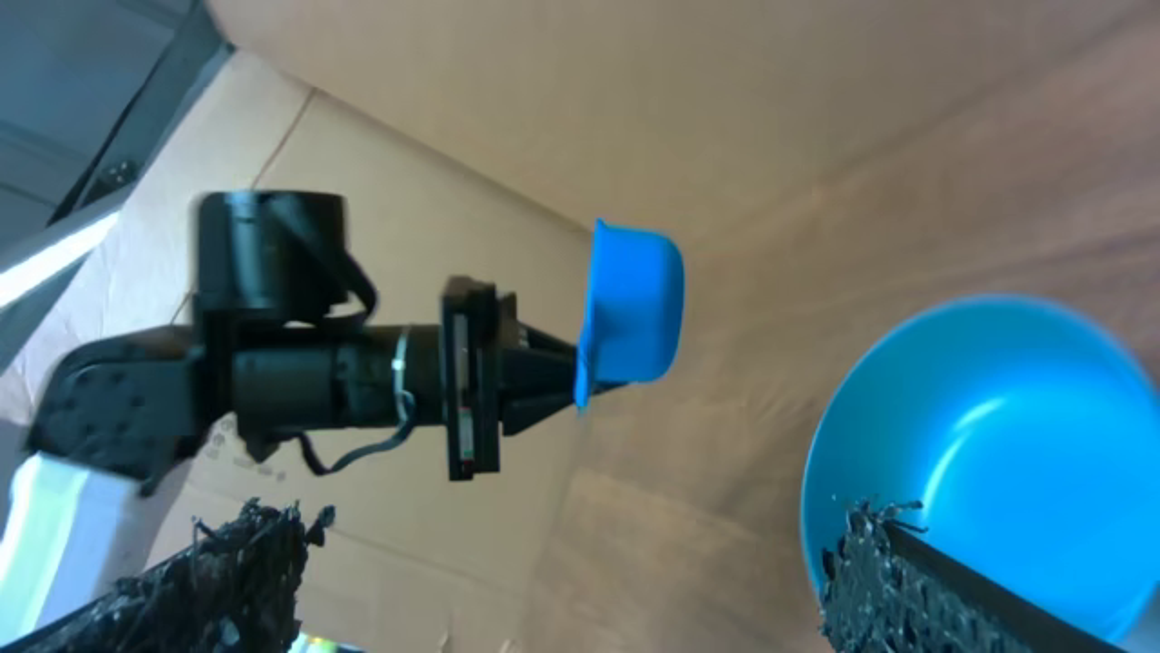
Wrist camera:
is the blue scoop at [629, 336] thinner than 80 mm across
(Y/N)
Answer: Y.
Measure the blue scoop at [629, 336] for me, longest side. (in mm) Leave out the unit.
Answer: 76
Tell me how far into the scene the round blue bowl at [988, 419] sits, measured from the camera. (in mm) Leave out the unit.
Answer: 299
